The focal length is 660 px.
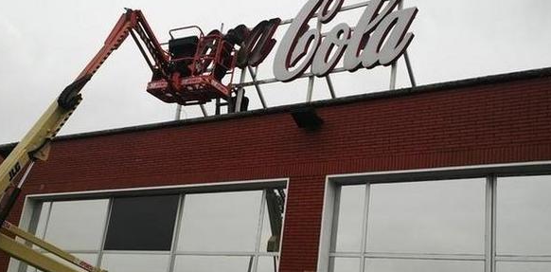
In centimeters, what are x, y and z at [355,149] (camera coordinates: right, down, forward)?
(132, 22, 1095)

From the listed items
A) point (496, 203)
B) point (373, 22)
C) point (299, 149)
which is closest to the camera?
point (496, 203)

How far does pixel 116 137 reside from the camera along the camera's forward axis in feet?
46.9

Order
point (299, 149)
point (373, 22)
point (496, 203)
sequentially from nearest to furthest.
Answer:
point (496, 203), point (299, 149), point (373, 22)

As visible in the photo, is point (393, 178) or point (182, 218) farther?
point (182, 218)

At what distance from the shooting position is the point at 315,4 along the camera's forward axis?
1493 centimetres

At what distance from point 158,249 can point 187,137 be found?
7.46 feet

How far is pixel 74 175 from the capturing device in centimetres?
1457

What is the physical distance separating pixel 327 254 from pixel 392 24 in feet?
17.2

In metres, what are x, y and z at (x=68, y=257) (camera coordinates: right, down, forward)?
(-3.18, 1.86, 10.03)

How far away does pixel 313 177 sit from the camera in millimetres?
11115

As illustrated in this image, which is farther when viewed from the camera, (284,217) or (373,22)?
(373,22)

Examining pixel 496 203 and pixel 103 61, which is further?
pixel 103 61

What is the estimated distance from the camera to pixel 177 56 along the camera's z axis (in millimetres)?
16914

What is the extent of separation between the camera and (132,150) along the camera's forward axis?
1390cm

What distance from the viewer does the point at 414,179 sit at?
10.5m

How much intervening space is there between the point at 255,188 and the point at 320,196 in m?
1.58

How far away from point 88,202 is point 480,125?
855cm

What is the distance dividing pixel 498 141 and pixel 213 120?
555cm

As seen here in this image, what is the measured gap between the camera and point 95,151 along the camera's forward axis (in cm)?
1454

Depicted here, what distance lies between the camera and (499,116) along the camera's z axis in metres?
9.91

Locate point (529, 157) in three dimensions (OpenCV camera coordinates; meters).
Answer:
(3.56, 0.31, 9.35)

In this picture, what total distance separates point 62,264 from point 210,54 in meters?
8.02
